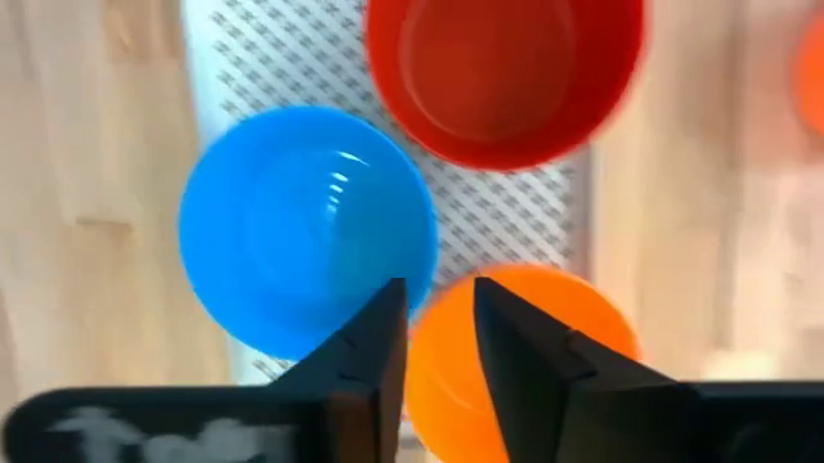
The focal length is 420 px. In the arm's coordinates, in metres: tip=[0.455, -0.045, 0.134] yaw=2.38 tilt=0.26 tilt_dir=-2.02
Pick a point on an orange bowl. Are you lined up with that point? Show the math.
Orange bowl: pixel (447, 364)
Spot straight below the gripper: (447, 234)
Error right in the picture ≈ 0.002 m
Error up in the picture ≈ -0.079 m
Picture right, in the arm's axes = (cos(yaw), sin(yaw)) = (cos(2.38), sin(2.38)) = (-0.724, 0.690)
Picture up, in the arm's axes = (-sin(yaw), cos(yaw)) = (-0.690, -0.724)
Move = error right * picture right + error up * picture up = 0.002 * (-0.724, 0.690) + (-0.079) * (-0.690, -0.724) = (0.053, 0.059) m
Goal = tip + move = (0.455, -0.045) + (0.053, 0.059) = (0.508, 0.014) m
Distance to move = sqrt(0.053^2 + 0.059^2) = 0.079 m
Lined up (within 0.02 m)? 0.079 >= 0.02, so no
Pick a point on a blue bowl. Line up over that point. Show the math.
Blue bowl: pixel (303, 225)
Spot straight below the gripper: (447, 234)
Error right in the picture ≈ -0.083 m
Error up in the picture ≈ 0.006 m
Picture right, in the arm's axes = (cos(yaw), sin(yaw)) = (cos(2.38), sin(2.38)) = (-0.724, 0.690)
Picture up, in the arm's axes = (-sin(yaw), cos(yaw)) = (-0.690, -0.724)
Move = error right * picture right + error up * picture up = -0.083 * (-0.724, 0.690) + 0.006 * (-0.690, -0.724) = (0.056, -0.062) m
Goal = tip + move = (0.455, -0.045) + (0.056, -0.062) = (0.511, -0.107) m
Distance to move = sqrt(0.056^2 + (-0.062)^2) = 0.084 m
Lined up before moving (within 0.02 m)? 0.084 >= 0.02, so no
